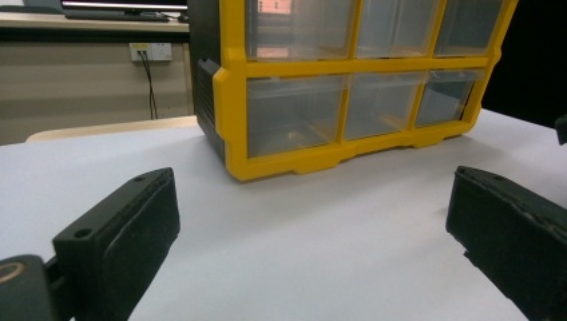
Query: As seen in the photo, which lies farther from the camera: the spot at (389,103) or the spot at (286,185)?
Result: the spot at (389,103)
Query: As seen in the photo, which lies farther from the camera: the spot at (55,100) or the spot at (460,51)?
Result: the spot at (55,100)
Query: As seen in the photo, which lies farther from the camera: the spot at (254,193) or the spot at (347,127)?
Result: the spot at (347,127)
